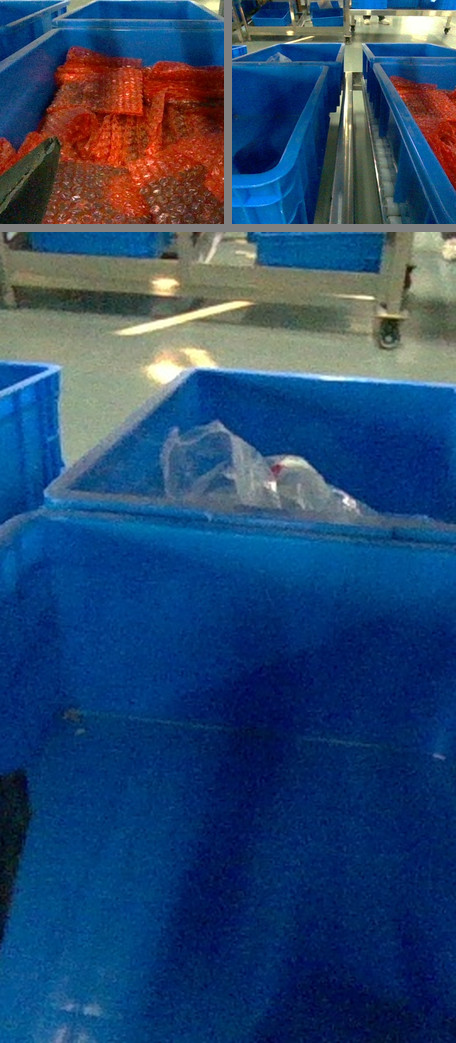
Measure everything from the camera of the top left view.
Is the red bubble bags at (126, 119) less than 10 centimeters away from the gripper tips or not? no
